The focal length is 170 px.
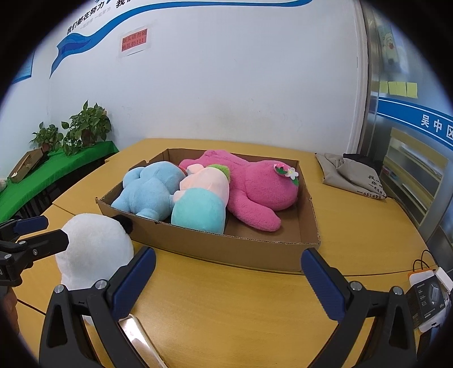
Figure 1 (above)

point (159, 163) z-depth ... 392 mm.
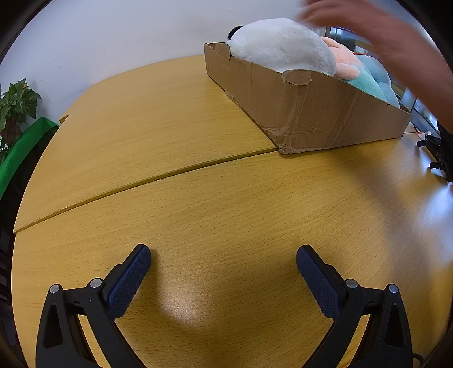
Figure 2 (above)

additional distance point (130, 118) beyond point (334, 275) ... 164 mm.
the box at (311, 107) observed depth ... 141 mm.
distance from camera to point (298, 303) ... 97 mm.
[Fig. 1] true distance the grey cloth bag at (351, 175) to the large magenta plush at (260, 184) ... 458 mm.
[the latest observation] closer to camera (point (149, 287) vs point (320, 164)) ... Point (149, 287).
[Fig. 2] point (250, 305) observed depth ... 99 mm.
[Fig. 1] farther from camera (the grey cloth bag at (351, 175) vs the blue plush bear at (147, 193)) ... The grey cloth bag.
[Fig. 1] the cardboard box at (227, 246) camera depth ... 269 mm.
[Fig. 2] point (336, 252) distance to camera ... 116 mm.
